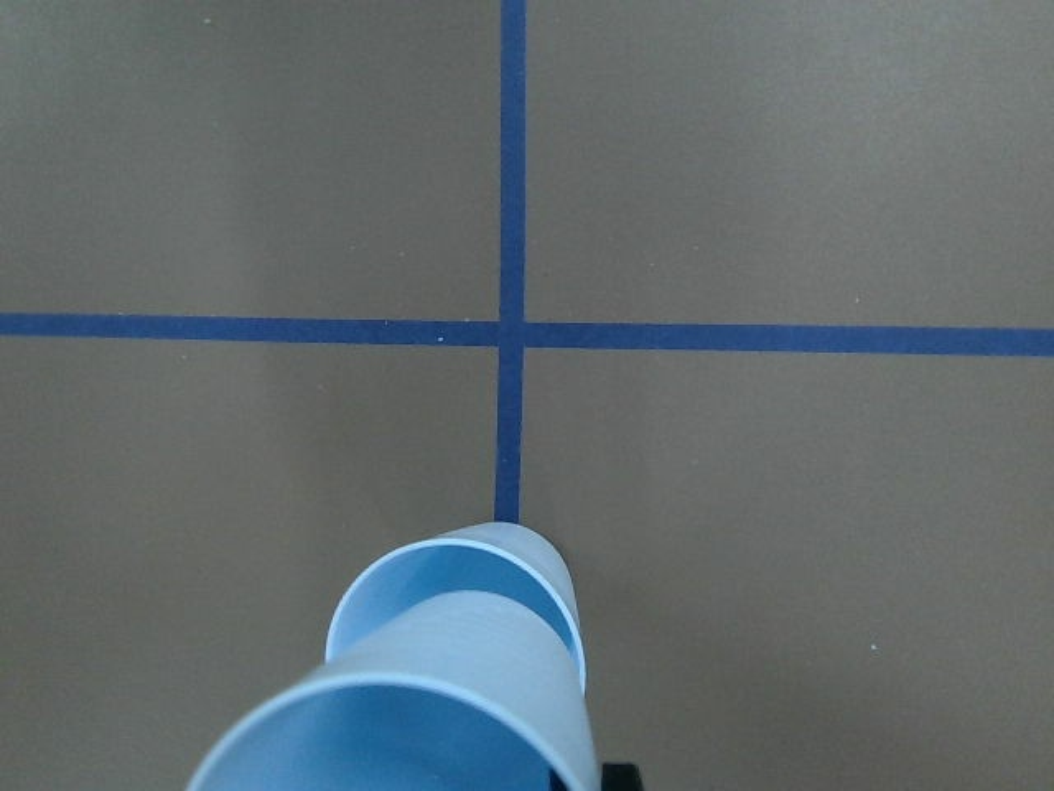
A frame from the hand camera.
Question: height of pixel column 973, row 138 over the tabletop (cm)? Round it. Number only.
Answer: 0

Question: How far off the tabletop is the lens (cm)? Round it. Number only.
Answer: 30

